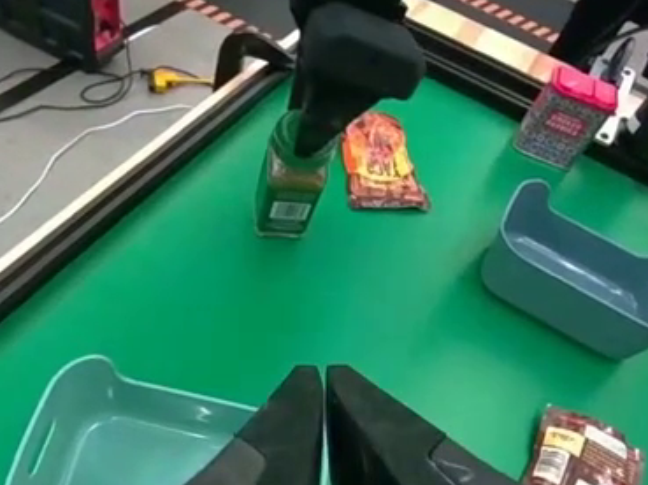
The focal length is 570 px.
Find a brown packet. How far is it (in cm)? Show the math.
Pixel: (585, 466)
Opposite edges: (534, 448), (640, 479)
Size in the image = sqrt((640 - 534)^2 + (479 - 448)^2) = 110 px
Real size ≈ 7.1 cm
Distance = focal length * real size / size in the image = 570 * 7.1 / 110 = 36.8 cm
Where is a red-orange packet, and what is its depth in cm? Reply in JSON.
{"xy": [385, 187], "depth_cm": 52.6}
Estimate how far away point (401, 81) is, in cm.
29.9
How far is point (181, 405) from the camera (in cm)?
34.6
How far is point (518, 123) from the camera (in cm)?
64.0
